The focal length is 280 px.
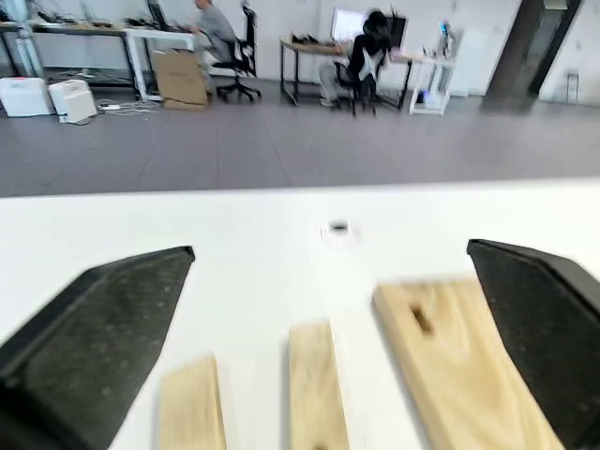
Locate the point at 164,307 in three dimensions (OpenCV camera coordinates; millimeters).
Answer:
(-41, 19, 80)

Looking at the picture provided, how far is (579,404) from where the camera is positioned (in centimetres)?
5.6

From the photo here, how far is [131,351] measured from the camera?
0.067m

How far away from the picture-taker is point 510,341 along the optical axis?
0.077 m

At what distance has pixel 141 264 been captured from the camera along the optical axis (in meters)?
0.073

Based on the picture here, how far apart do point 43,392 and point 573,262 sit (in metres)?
0.112

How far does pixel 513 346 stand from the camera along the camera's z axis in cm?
7.6

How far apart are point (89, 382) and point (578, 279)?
0.104 meters

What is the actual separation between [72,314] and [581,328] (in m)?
0.099

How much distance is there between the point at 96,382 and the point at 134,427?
0.643ft

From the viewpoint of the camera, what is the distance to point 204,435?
18.8 cm

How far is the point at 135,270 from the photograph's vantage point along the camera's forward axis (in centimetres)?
7.0

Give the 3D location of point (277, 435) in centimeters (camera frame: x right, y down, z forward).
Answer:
(-2.4, 13.7, 19.8)

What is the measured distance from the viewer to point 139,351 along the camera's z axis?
69 mm

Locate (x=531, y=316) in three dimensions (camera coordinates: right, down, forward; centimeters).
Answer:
(5.4, 1.9, 6.9)

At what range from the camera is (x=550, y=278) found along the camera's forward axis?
0.064 meters
